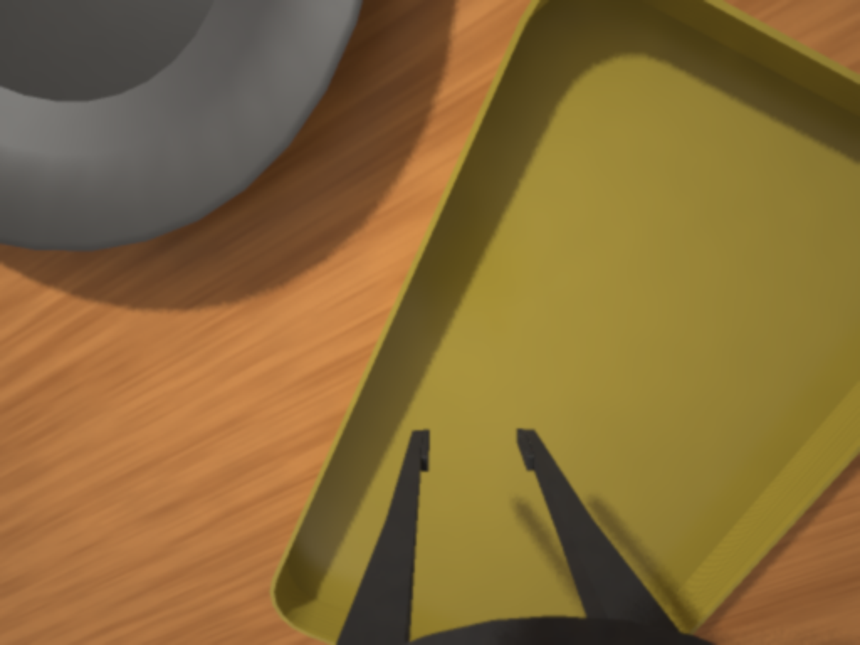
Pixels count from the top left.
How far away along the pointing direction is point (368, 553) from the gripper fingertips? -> around 6.1 centimeters
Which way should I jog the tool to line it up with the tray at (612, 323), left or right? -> right
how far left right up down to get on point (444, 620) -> left by 0.8 centimeters; down by 13.8 centimeters
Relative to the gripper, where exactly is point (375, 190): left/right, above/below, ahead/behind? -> left by 3.6 centimeters; up by 8.0 centimeters; forward by 4.4 centimeters
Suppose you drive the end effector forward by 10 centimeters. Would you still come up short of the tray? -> no
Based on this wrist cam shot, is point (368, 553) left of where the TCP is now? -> yes
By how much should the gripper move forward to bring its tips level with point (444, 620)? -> around 6.4 centimeters
